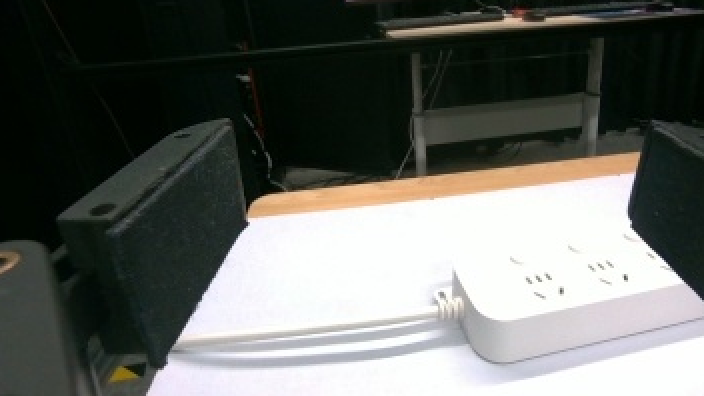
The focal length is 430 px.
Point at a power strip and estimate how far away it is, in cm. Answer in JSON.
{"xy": [585, 293], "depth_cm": 24.3}
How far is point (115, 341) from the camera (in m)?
0.063
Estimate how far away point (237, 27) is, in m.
1.896
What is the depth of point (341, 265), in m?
0.340
